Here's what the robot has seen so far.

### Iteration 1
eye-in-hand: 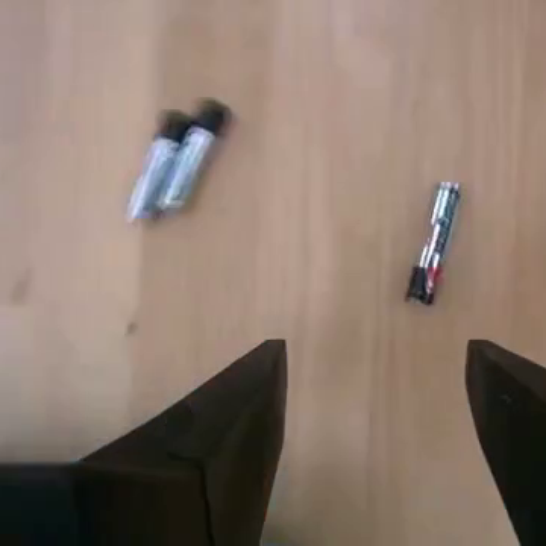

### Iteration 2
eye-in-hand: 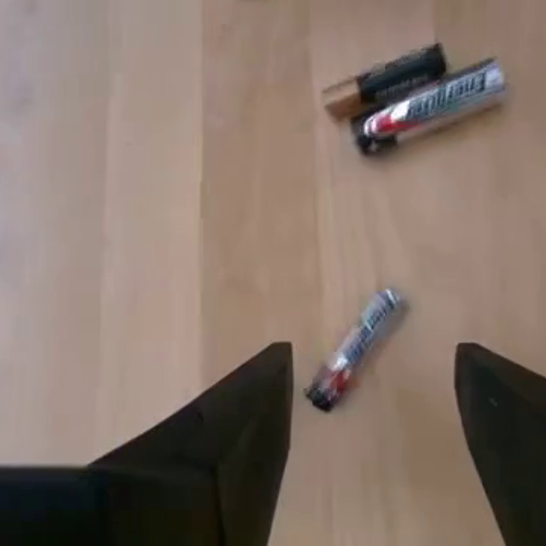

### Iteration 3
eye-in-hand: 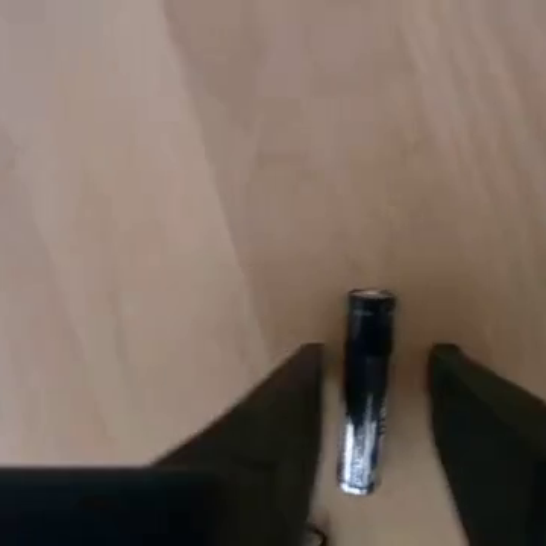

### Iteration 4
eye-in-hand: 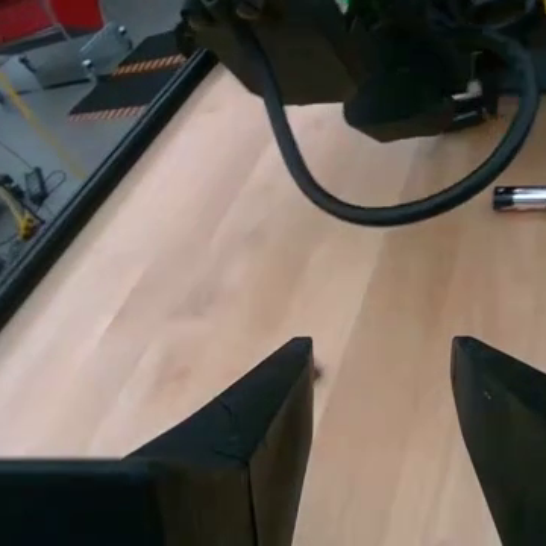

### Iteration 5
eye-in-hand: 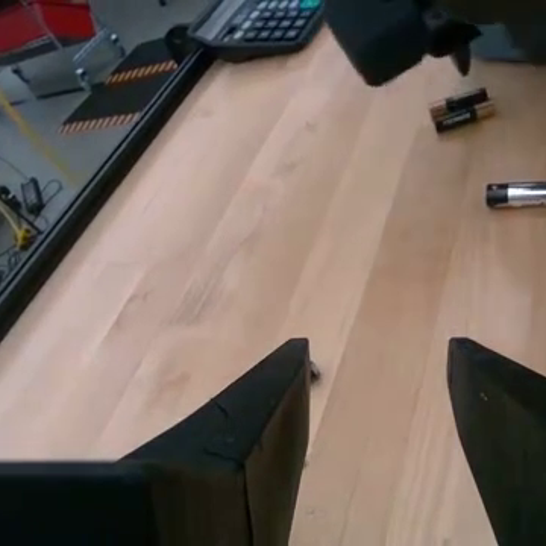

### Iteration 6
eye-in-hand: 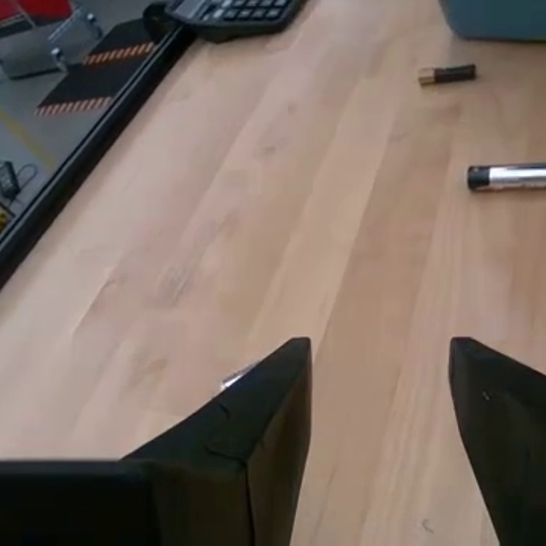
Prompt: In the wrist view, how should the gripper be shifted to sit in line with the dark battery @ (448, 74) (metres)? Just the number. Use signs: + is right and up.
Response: [0.068, 0.073]

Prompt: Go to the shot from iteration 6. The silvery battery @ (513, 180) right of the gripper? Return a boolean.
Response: true

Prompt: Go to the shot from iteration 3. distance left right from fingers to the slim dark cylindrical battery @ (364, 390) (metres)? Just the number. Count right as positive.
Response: -0.006

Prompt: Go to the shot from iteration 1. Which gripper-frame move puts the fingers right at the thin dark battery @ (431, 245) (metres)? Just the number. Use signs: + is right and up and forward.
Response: [0.022, 0.007, 0.071]

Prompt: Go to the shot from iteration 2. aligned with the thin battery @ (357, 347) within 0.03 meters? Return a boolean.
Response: true

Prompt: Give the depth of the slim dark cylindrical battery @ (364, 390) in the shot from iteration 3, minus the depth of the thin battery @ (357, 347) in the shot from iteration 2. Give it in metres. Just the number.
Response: -0.067

